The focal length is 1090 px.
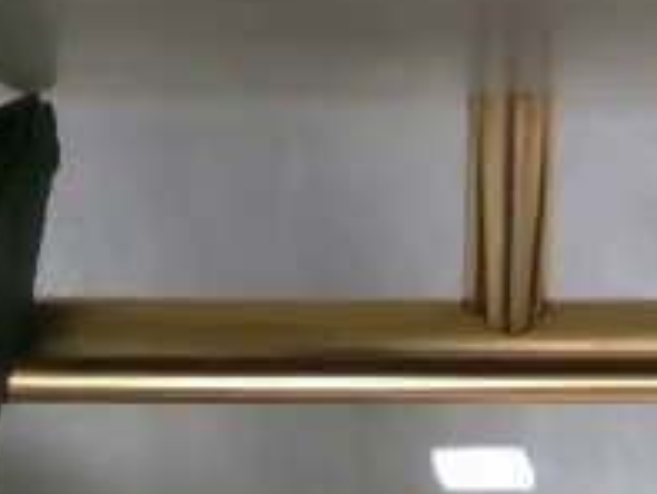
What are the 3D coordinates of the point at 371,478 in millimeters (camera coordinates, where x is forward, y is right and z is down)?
(558, 23, 116)

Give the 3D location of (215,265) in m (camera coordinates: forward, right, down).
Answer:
(0.545, -0.055, 0.009)

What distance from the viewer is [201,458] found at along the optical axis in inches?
21.89

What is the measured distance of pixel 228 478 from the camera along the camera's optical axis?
0.557 meters

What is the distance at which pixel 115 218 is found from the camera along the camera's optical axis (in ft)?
1.777

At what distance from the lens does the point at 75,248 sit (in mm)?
544

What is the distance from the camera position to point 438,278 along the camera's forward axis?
1.791 ft

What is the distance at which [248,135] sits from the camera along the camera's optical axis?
0.537 m

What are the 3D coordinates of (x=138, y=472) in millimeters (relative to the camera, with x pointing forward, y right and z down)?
(556, -93, 111)

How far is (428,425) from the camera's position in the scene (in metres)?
0.555

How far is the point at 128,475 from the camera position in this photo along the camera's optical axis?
55.7 centimetres

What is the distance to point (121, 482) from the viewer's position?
0.557 meters
